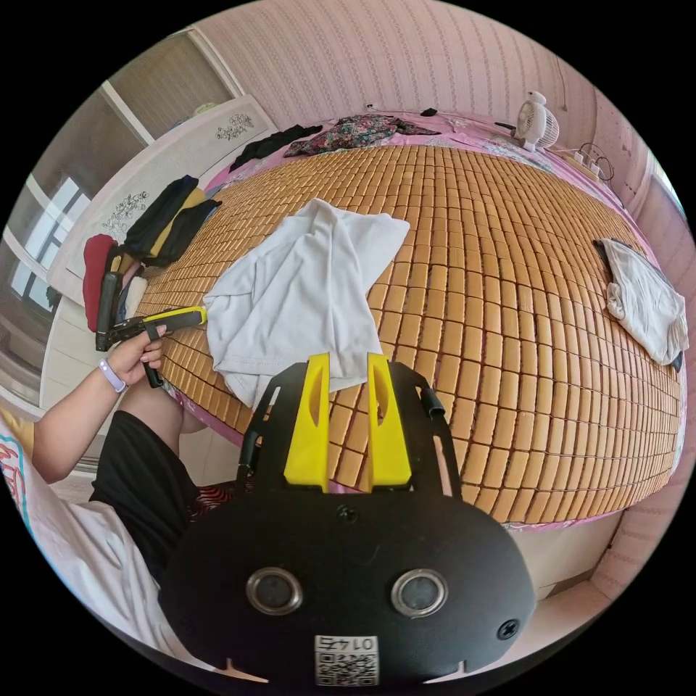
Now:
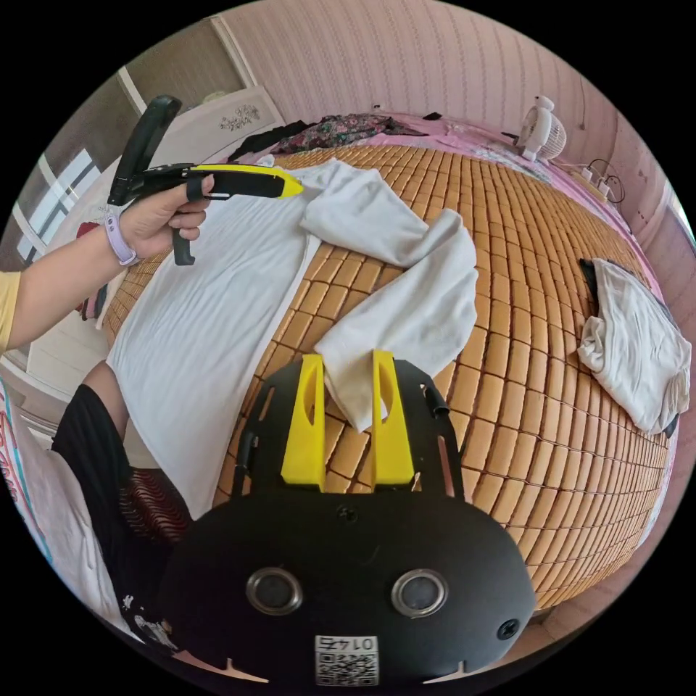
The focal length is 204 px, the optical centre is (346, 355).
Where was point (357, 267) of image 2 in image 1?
[463, 254]
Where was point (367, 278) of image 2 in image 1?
[475, 262]
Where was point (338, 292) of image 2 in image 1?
[458, 273]
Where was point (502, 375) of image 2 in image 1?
[574, 325]
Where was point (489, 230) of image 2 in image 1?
[533, 223]
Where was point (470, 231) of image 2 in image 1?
[522, 225]
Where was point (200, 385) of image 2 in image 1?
[339, 370]
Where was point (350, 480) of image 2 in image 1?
[516, 413]
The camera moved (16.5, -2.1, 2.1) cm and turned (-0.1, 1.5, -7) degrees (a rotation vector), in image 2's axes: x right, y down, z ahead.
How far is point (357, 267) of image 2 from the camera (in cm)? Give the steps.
In image 1: (463, 254)
Lens distortion: too large to triangulate
Depth ≈ 22.7 cm
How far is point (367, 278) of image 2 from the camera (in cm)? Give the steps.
In image 1: (475, 262)
Lens distortion: too large to triangulate
Depth ≈ 21.9 cm
